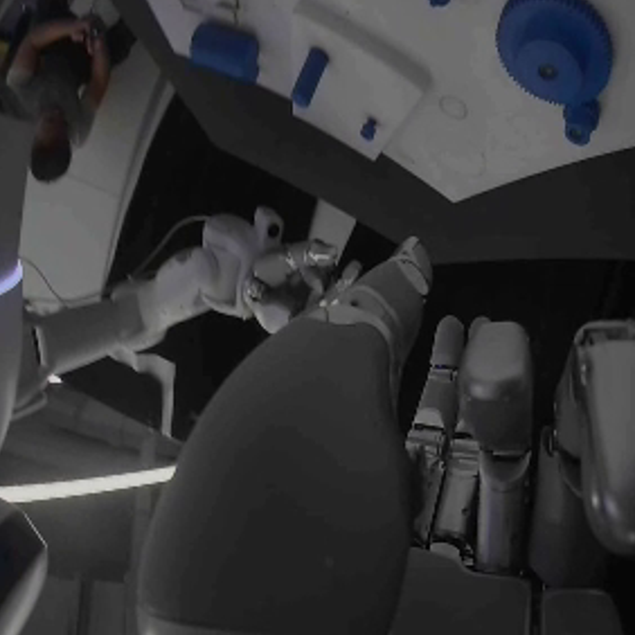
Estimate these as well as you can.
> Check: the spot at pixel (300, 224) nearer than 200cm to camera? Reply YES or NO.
YES
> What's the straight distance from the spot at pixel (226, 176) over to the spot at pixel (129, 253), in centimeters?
59.0cm
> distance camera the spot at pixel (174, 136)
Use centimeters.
152.4cm
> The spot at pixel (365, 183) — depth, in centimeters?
50.7cm
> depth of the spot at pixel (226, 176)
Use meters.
1.419m
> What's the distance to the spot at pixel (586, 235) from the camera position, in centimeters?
24.5cm
